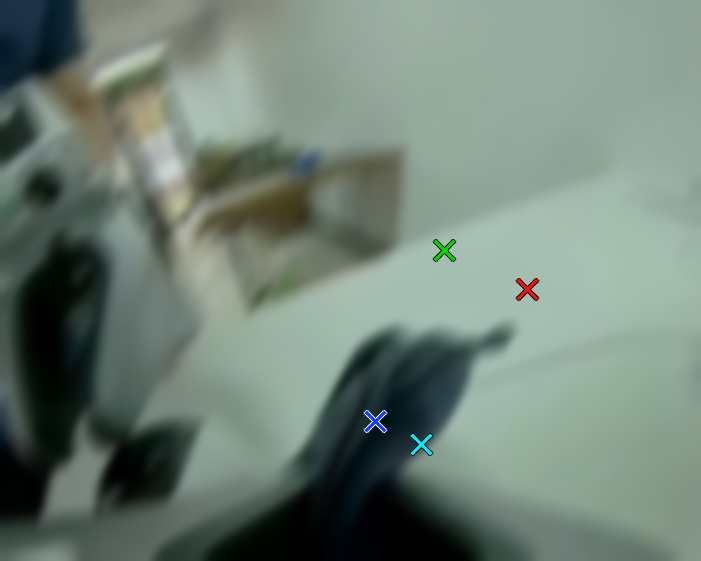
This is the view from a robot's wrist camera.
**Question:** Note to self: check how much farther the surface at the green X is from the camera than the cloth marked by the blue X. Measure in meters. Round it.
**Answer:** 0.31

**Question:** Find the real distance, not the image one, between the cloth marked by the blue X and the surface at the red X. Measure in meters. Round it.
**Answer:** 0.28

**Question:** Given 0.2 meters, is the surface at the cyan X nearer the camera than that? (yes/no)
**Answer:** yes

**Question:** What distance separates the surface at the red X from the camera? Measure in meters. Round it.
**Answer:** 0.29

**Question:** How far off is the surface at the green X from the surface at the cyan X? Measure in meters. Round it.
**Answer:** 0.34

